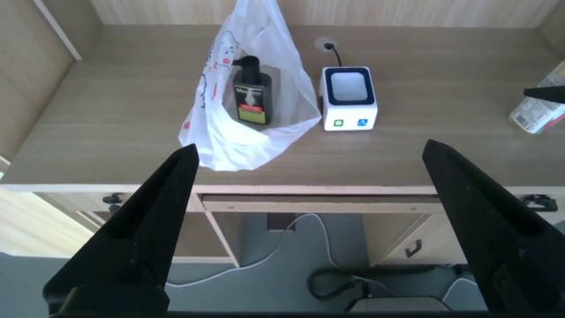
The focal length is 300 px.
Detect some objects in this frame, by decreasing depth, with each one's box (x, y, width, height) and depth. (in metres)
1. black cable: [306, 265, 131, 43], 1.087 m
2. white plastic bag: [179, 0, 141, 171], 0.604 m
3. white can: [508, 61, 57, 72], 0.538 m
4. black pump bottle: [233, 56, 40, 69], 0.494 m

